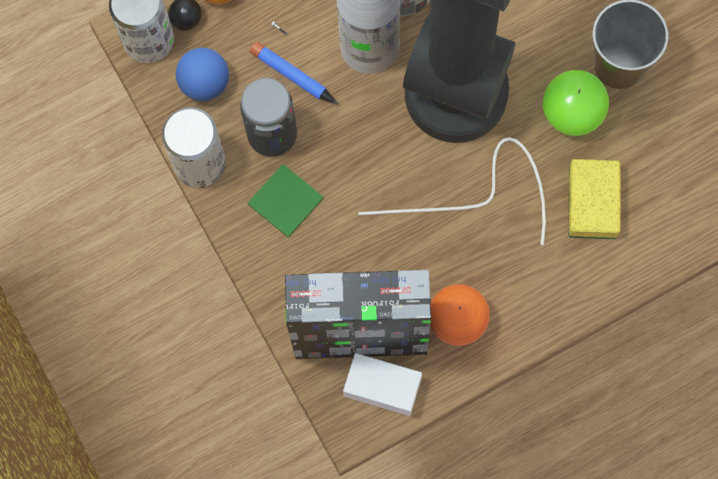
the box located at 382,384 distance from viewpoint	6.8 feet
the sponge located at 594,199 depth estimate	7.0 feet
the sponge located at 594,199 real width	0.2 feet
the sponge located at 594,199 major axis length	0.3 feet
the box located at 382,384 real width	0.2 feet
